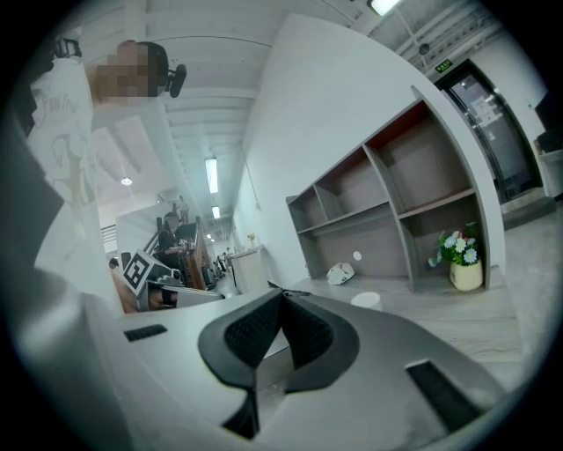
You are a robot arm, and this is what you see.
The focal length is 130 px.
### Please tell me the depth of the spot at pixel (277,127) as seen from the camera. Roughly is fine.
about 4 feet

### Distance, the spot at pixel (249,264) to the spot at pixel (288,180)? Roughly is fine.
about 4 feet

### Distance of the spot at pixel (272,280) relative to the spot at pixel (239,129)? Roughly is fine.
about 9 feet

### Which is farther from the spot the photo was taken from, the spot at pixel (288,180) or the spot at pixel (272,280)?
the spot at pixel (272,280)

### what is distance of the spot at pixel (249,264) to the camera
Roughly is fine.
about 5 feet

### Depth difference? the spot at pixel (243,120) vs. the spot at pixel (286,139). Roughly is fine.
about 2 feet

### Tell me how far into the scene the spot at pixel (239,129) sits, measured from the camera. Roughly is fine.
about 6 feet

